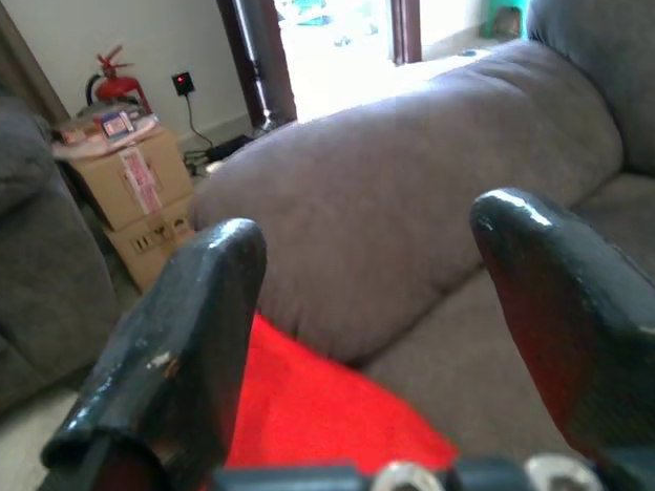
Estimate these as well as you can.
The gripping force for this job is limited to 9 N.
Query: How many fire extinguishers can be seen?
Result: One
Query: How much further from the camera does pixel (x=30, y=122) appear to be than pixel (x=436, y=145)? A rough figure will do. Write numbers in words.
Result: Three hundred ninety-one millimetres
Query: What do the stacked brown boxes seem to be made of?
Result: Cardboard
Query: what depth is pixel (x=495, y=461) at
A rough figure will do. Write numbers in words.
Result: Fifty-four millimetres
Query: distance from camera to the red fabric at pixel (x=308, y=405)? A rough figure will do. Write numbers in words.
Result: Three hundred thirty-seven millimetres
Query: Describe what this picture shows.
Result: Two dark gripper fingers reach over a red cloth on a grey-brown sofa, with stacked boxes, a fire extinguisher and a bright doorway in the background.
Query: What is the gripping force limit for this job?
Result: 9 N
